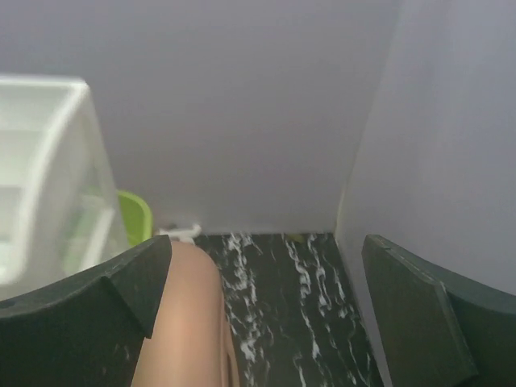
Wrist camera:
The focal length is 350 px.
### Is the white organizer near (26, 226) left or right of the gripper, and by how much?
left: 137 millimeters

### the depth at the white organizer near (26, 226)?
197 millimeters

